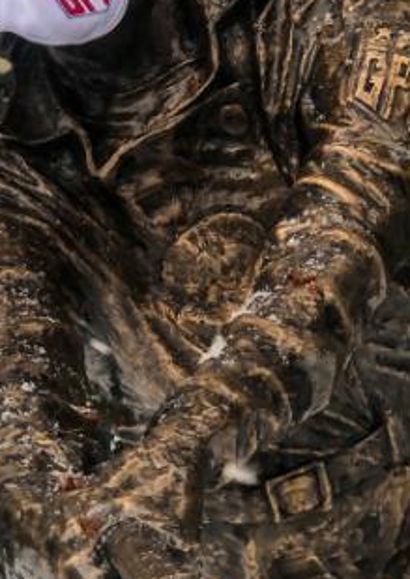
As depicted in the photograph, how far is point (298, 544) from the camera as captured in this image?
106 inches

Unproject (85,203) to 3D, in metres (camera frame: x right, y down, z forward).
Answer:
(-0.15, -0.11, 2.71)

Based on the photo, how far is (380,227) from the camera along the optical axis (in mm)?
2412

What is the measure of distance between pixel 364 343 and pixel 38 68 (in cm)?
55

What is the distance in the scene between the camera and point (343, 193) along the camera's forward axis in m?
2.41

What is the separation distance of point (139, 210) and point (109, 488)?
64 centimetres

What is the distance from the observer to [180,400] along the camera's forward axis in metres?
2.21

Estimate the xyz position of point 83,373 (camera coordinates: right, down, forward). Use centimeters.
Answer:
(-15, 10, 256)

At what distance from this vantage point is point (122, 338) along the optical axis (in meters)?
2.71

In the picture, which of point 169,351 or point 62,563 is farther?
point 169,351

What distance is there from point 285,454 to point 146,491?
61 cm

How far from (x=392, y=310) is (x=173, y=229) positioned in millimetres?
297

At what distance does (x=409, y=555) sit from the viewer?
275 centimetres

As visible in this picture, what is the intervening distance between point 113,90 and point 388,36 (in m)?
0.37

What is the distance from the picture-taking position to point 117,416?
279cm

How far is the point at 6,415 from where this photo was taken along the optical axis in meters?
2.37

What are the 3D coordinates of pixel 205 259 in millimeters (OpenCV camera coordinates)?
(0, -38, 2674)

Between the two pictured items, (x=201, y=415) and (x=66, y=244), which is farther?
(x=66, y=244)

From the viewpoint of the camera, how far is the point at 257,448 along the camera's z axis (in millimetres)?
2288

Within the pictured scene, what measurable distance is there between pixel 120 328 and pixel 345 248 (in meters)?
0.44
